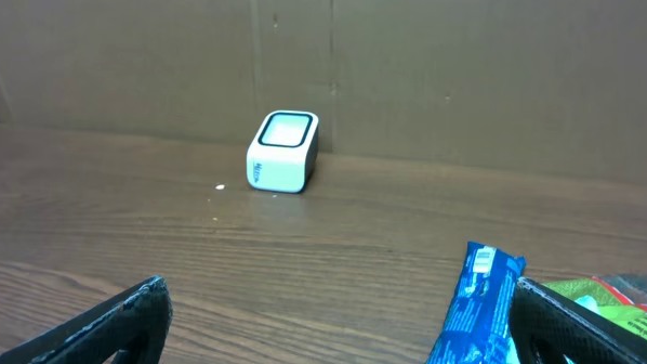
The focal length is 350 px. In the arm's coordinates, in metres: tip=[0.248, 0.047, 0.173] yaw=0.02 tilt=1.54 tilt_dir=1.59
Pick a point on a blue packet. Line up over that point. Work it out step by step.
Blue packet: at (472, 342)
Going straight down, the gripper lands: below the image
Error right in the image ≈ 0.098 m
Error up in the image ≈ 0.102 m
Image right, in the arm's axes = (cos(yaw), sin(yaw)) = (cos(0.02), sin(0.02)) = (1.000, 0.020)
Image up, in the arm's axes = (-sin(yaw), cos(yaw)) = (-0.020, 1.000)
Move = error right · image right + error up · image up = 0.098 · (1.000, 0.020) + 0.102 · (-0.020, 1.000) = (0.096, 0.104) m
New position = tip + move = (0.248, 0.047) + (0.096, 0.104) = (0.344, 0.151) m
Distance to move = √(0.096² + 0.104²) = 0.142 m
Lined up to begin with (within 0.02 m)? 0.142 ≥ 0.02, so no
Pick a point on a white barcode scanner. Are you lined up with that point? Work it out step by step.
White barcode scanner: at (281, 153)
Going straight down, the gripper lands: below the image
Error right in the image ≈ -0.082 m
Error up in the image ≈ 0.388 m
Image right, in the arm's axes = (cos(yaw), sin(yaw)) = (cos(0.02), sin(0.02)) = (1.000, 0.020)
Image up, in the arm's axes = (-sin(yaw), cos(yaw)) = (-0.020, 1.000)
Move = error right · image right + error up · image up = -0.082 · (1.000, 0.020) + 0.388 · (-0.020, 1.000) = (-0.090, 0.386) m
New position = tip + move = (0.248, 0.047) + (-0.090, 0.386) = (0.158, 0.433) m
Distance to move = √((-0.090)² + 0.386²) = 0.396 m
Lined up (within 0.02 m)? 0.396 ≥ 0.02, so no
